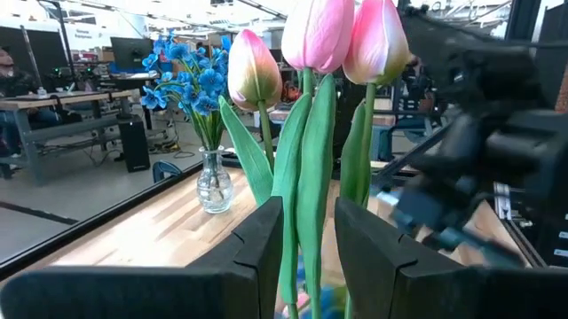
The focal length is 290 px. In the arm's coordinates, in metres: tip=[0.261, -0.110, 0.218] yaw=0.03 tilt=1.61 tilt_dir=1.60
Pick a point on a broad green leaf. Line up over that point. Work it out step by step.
Broad green leaf: pixel (253, 160)
Where the gripper would land: below the picture
Error right in the picture: about -0.027 m
Error up in the picture: about 0.040 m
Picture right, in the arm's axes = (cos(yaw), sin(yaw)) = (cos(0.03), sin(0.03)) = (1.000, 0.030)
Picture up, in the arm's axes = (-sin(yaw), cos(yaw)) = (-0.030, 1.000)
Move = error right * picture right + error up * picture up = -0.027 * (1.000, 0.030) + 0.040 * (-0.030, 1.000) = (-0.028, 0.039) m
New position = tip + move = (0.261, -0.110) + (-0.028, 0.039) = (0.233, -0.071) m
Distance to move = sqrt((-0.028)^2 + 0.039^2) = 0.048 m
Lined up to begin with (within 0.02 m)? 0.048 >= 0.02, so no
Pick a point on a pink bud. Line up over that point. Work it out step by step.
Pink bud: pixel (255, 80)
Where the gripper would land: below the picture
Error right in the picture: about -0.027 m
Error up in the picture: about 0.060 m
Picture right, in the arm's axes = (cos(yaw), sin(yaw)) = (cos(0.03), sin(0.03)) = (1.000, 0.030)
Picture up, in the arm's axes = (-sin(yaw), cos(yaw)) = (-0.030, 1.000)
Move = error right * picture right + error up * picture up = -0.027 * (1.000, 0.030) + 0.060 * (-0.030, 1.000) = (-0.029, 0.059) m
New position = tip + move = (0.261, -0.110) + (-0.029, 0.059) = (0.232, -0.051) m
Distance to move = sqrt((-0.029)^2 + 0.059^2) = 0.066 m
Lined up to begin with (within 0.02 m)? 0.066 >= 0.02, so no
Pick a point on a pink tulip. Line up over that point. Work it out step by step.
Pink tulip: pixel (316, 36)
Where the gripper would land: below the picture
Error right in the picture: about 0.002 m
Error up in the picture: about 0.045 m
Picture right, in the arm's axes = (cos(yaw), sin(yaw)) = (cos(0.03), sin(0.03)) = (1.000, 0.030)
Picture up, in the arm's axes = (-sin(yaw), cos(yaw)) = (-0.030, 1.000)
Move = error right * picture right + error up * picture up = 0.002 * (1.000, 0.030) + 0.045 * (-0.030, 1.000) = (0.001, 0.045) m
New position = tip + move = (0.261, -0.110) + (0.001, 0.045) = (0.262, -0.065) m
Distance to move = sqrt(0.001^2 + 0.045^2) = 0.045 m
Lined up to begin with (within 0.02 m)? 0.045 >= 0.02, so no
